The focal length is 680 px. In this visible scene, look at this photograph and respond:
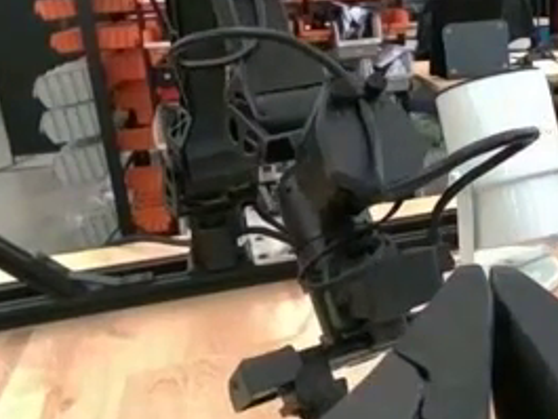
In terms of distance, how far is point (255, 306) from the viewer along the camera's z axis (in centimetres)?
66.9

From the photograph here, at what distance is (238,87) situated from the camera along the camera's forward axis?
476 mm

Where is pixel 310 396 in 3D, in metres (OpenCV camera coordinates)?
(0.021, 0.110, 0.409)

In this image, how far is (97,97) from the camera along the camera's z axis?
8.524 ft

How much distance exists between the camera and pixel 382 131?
39.8cm

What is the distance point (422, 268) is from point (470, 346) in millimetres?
322

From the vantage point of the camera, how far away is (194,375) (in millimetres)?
572

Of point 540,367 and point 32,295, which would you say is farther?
point 32,295

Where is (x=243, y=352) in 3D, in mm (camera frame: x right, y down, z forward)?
(-26, 119, 591)

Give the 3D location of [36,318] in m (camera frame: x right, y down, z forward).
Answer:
(-0.221, 0.102, 0.701)

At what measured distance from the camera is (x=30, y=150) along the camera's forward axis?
4.062 m

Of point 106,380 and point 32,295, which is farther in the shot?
point 32,295

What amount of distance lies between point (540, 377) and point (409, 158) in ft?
1.096

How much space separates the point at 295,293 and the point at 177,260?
0.144 meters

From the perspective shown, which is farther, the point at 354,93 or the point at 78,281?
the point at 78,281

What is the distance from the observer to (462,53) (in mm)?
2276

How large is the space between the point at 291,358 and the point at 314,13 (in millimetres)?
1919

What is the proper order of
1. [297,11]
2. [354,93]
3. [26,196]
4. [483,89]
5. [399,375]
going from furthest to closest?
[26,196], [297,11], [483,89], [354,93], [399,375]

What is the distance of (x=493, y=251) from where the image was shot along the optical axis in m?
0.603

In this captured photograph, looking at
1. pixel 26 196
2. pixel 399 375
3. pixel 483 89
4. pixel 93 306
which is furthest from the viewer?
pixel 26 196

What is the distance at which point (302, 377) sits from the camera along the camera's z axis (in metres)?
0.413

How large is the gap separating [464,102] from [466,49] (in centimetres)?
182.9

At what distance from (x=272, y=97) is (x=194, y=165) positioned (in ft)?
0.642
